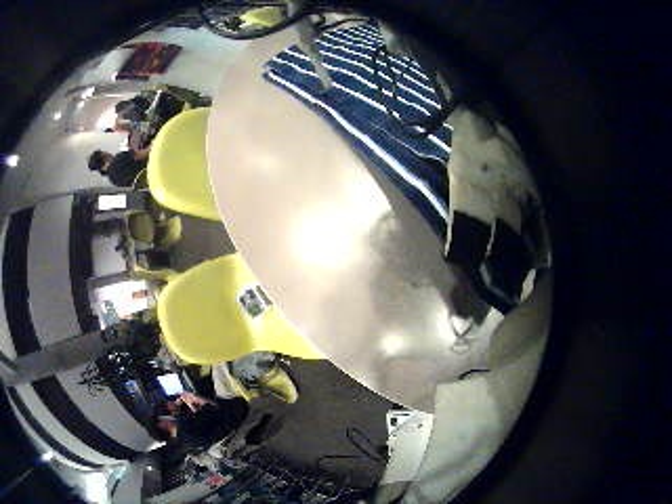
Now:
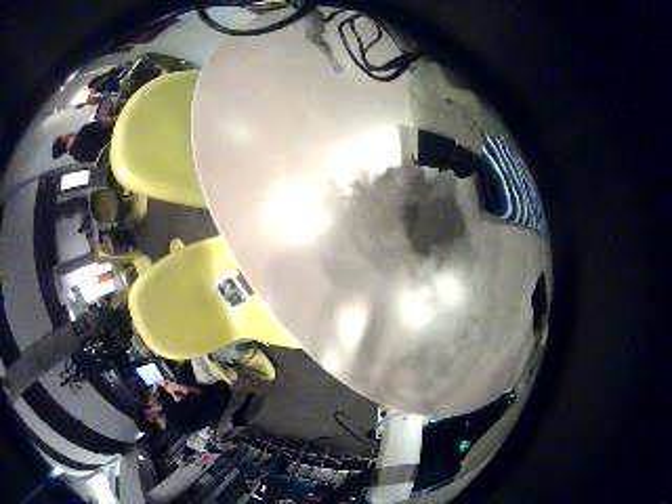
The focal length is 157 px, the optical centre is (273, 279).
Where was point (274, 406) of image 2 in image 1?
[294, 431]
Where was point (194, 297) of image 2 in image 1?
[217, 305]
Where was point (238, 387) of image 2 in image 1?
[256, 405]
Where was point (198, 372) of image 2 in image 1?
[218, 387]
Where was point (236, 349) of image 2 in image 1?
[257, 365]
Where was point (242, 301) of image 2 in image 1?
[261, 311]
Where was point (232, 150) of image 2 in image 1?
[232, 167]
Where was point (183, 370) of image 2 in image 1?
[204, 383]
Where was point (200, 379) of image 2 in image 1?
[220, 393]
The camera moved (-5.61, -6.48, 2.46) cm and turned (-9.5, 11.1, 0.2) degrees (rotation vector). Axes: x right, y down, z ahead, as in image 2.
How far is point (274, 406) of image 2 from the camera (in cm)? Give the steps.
Match in image 1: (294, 431)
Lens distortion: too large to triangulate
Estimated depth ≈ 174.5 cm
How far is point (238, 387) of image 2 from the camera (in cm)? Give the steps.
Match in image 1: (256, 405)
Lens distortion: too large to triangulate
Estimated depth ≈ 104.8 cm
